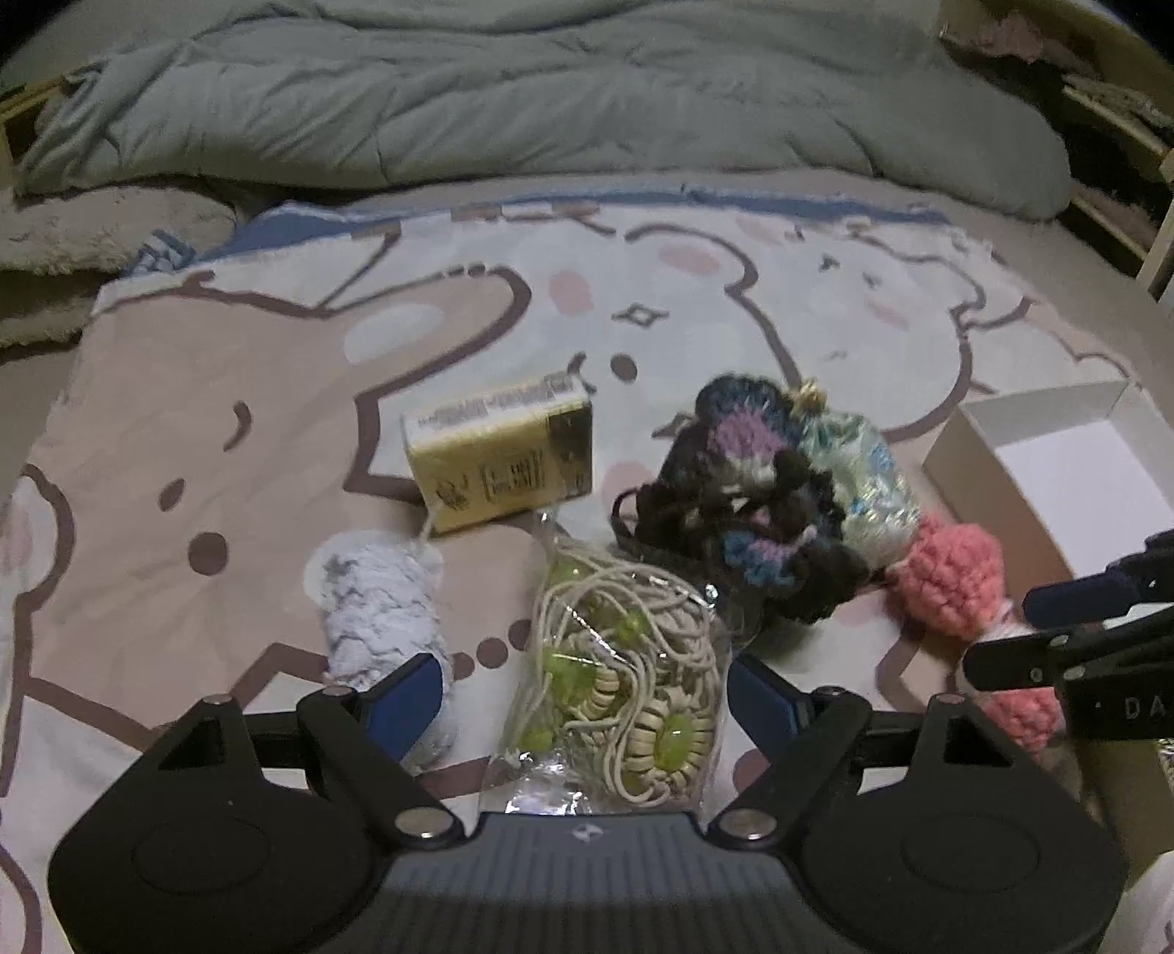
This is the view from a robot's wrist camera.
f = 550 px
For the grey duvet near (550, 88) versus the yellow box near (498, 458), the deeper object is the grey duvet.
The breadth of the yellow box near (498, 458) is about 7.2 centimetres.
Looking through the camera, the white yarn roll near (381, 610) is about 16.9 centimetres away.
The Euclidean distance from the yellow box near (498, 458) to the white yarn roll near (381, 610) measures 7.5 centimetres.
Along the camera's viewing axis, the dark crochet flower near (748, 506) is 17.2 centimetres out.
